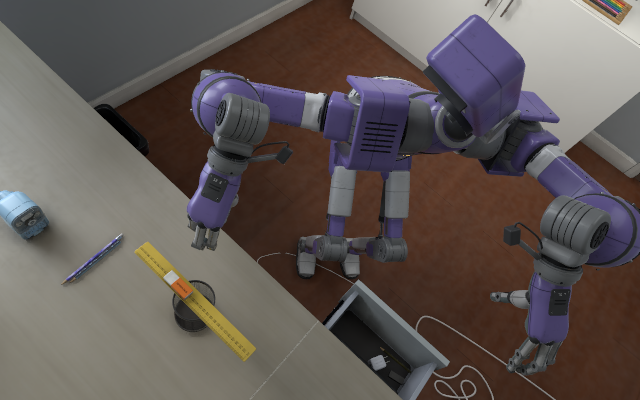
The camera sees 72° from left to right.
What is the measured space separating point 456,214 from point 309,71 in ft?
3.675

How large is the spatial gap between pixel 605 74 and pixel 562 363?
132.7 cm

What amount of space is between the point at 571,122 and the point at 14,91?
2.362m

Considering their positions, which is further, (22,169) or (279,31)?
(279,31)

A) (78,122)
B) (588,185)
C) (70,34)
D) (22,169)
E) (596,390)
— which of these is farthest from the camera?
(596,390)

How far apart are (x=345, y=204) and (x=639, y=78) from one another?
154.3 cm

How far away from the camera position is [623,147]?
8.528 feet

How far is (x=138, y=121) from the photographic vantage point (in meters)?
2.031

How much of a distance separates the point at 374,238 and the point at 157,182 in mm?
838

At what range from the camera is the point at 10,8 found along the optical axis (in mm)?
1373

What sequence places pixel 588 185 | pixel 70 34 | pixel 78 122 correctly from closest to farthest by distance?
pixel 588 185 < pixel 78 122 < pixel 70 34

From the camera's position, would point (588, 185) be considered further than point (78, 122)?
No

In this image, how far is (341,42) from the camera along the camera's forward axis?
264.6 cm

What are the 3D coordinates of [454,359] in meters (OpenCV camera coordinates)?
(0.562, 0.666, 1.829)

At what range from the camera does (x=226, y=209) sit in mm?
710

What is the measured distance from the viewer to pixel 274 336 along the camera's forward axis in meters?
0.962

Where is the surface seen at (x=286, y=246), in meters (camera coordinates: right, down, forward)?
(-0.145, 0.202, 1.899)

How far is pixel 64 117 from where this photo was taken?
1.103 metres

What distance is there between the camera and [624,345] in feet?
6.770

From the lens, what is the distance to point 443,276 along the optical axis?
6.604 ft

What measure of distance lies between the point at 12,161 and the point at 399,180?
105.7cm

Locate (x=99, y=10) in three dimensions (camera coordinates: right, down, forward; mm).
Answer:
(-821, -706, 1629)
